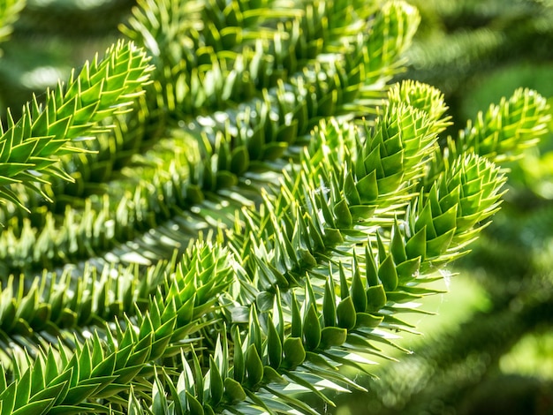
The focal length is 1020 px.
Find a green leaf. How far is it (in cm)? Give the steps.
Location: (346, 313)
Edges: (346, 297), (347, 329)
Span in the image = √((347 − 346)² + (329 − 297)²) = 32 px
Actual span ≈ 2.6 cm
Distance from the camera = focal length × actual span / span in the image = 1020 × 2.6 / 32 = 82.9 cm
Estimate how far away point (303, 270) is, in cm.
88.2
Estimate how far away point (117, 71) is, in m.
0.915
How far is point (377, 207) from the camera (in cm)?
85.6
